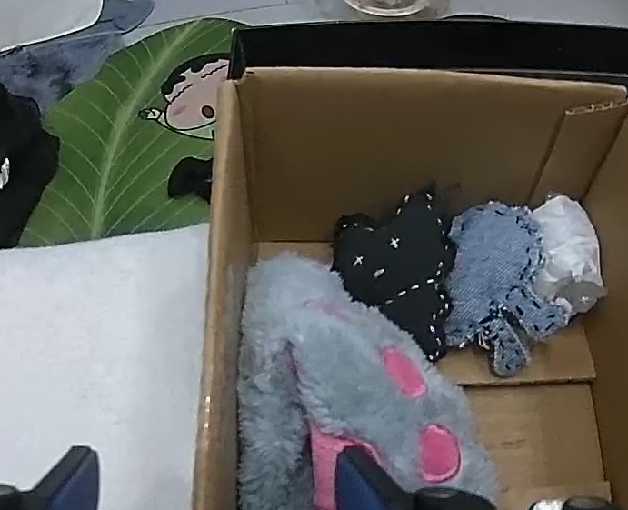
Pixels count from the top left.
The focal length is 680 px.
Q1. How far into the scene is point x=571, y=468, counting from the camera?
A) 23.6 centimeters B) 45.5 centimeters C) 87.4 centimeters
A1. A) 23.6 centimeters

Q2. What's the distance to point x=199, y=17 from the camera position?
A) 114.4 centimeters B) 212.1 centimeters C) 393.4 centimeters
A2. A) 114.4 centimeters

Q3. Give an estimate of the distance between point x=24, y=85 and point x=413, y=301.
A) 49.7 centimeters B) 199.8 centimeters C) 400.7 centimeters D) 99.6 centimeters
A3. D) 99.6 centimeters

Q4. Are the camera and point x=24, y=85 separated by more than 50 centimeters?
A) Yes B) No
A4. A) Yes

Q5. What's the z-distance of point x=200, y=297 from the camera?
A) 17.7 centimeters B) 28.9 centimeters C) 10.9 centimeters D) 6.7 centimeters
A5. B) 28.9 centimeters

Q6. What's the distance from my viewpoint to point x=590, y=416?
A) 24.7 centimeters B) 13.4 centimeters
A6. A) 24.7 centimeters

